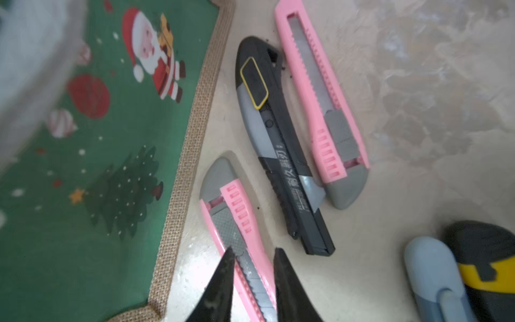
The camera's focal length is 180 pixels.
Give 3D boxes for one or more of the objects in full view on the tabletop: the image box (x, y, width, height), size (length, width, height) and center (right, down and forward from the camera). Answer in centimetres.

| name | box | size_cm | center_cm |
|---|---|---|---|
| black utility knife | [236, 37, 99, 219] | [15.2, 3.9, 2.1] | [1.7, -1.0, 13.4] |

